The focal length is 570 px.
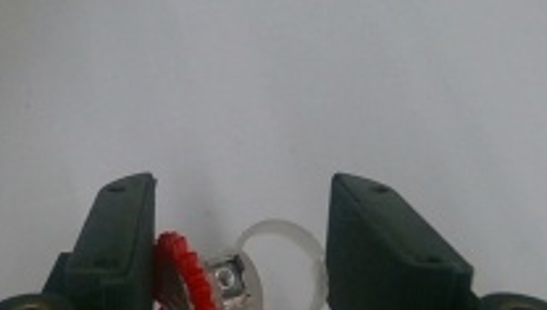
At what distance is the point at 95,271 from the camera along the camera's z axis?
0.212 feet

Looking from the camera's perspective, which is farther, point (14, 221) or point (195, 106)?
point (195, 106)

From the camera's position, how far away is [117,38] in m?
0.165

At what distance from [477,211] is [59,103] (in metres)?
0.113

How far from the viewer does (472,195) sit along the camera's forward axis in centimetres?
15.6

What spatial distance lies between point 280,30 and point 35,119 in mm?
76

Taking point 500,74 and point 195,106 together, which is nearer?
point 195,106

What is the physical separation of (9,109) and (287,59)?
0.080 meters

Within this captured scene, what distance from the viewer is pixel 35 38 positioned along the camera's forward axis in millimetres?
161

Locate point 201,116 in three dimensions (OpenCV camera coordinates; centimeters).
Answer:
(-2.0, -1.0, 15.6)

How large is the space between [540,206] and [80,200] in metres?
0.117

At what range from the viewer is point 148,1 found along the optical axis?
173 millimetres

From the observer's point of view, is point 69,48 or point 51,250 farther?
point 69,48

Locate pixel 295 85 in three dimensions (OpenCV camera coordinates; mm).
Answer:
(6, -20, 166)

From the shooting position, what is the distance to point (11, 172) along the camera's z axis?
13.9 cm

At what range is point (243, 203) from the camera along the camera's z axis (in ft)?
0.476

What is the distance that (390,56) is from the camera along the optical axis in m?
0.175
